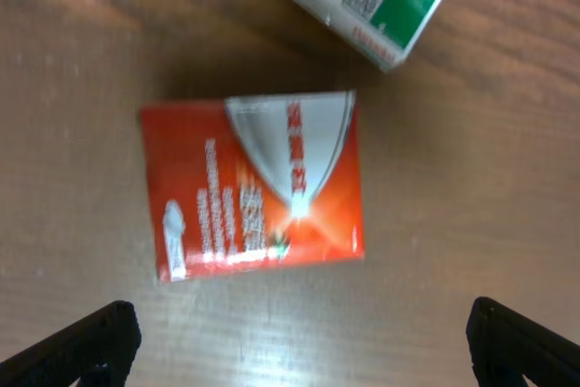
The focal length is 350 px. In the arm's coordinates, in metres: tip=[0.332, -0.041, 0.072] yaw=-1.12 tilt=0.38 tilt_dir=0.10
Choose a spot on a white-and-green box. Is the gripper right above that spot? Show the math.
White-and-green box: pixel (381, 25)
Spot straight below the gripper: (276, 264)
Error right in the image ≈ 0.043 m
Error up in the image ≈ 0.099 m
Image right, in the arm's axes = (cos(yaw), sin(yaw)) = (cos(-1.12), sin(-1.12)) = (0.436, -0.900)
Image up, in the arm's axes = (-sin(yaw), cos(yaw)) = (0.900, 0.436)
Move = error right · image right + error up · image up = 0.043 · (0.436, -0.900) + 0.099 · (0.900, 0.436) = (0.108, 0.004) m
Target = tip + move = (0.332, -0.041) + (0.108, 0.004) = (0.440, -0.037) m
Length of the move = √(0.108² + 0.004²) = 0.108 m
Lined up (within 0.02 m)? 0.108 ≥ 0.02, so no
